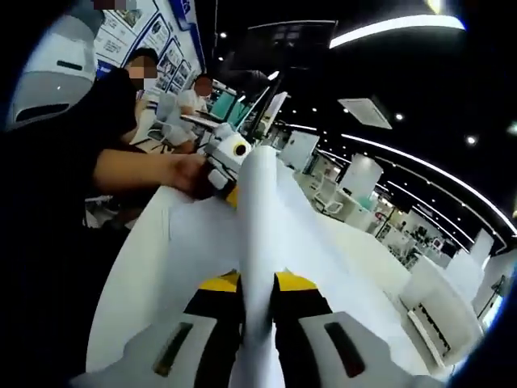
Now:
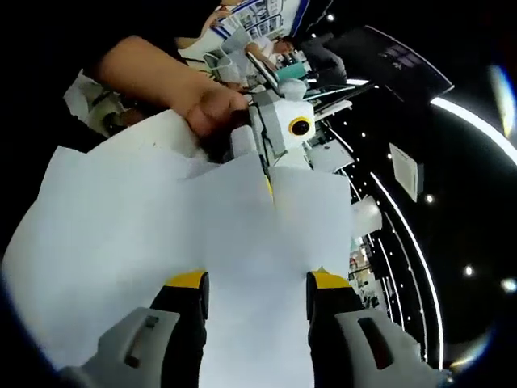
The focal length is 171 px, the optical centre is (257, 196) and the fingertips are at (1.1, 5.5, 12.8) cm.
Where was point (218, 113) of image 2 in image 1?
[192, 173]
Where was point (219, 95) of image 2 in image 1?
[186, 163]
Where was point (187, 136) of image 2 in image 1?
[183, 194]
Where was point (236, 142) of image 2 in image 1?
[214, 181]
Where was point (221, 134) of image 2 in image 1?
[202, 182]
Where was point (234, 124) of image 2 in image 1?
[206, 173]
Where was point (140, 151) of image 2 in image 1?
[164, 213]
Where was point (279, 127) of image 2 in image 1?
[229, 157]
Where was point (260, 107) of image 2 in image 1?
[212, 154]
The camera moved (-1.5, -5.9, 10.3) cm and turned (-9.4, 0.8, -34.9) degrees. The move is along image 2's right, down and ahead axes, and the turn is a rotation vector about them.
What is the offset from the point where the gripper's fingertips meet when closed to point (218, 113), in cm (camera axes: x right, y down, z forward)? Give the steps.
Match in image 1: (192, 173)
Lens distortion: small
Corrected for the turn = (192, 173) rotated by (9.4, -0.8, 34.9) degrees = (221, 109)
Parallax in y = 109 - 113 = -4 px, too small to triangulate
Depth ≈ 19.7 cm
Right of the camera ≈ -5.1 cm
Down from the camera ≈ -10.7 cm
Offset = (right, down, depth) - fingertips = (-5.1, -10.7, 19.7) - (1.1, 5.5, 12.8) = (-6.2, -16.2, 6.9) cm
Between the fingers? no
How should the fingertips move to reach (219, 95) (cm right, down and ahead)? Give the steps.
Match in image 1: (186, 163)
Lens distortion: too large to triangulate
Depth ≈ 18.9 cm
Right of the camera ≈ -5.0 cm
Down from the camera ≈ -13.1 cm
Offset = (right, down, depth) - fingertips = (-5.0, -13.1, 18.9) - (1.1, 5.5, 12.8) = (-6.1, -18.6, 6.1) cm
Between the fingers? no
